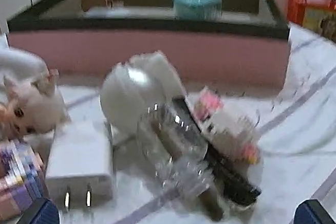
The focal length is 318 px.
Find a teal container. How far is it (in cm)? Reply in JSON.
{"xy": [197, 5], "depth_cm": 37.7}
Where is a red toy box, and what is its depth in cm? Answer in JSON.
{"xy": [326, 17], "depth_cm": 112.7}
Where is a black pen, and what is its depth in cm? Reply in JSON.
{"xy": [222, 155], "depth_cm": 18.3}
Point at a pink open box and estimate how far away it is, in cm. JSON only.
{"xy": [147, 46], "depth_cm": 27.9}
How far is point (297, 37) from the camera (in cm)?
38.4
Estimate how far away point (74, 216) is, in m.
0.168
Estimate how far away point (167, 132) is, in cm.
19.2
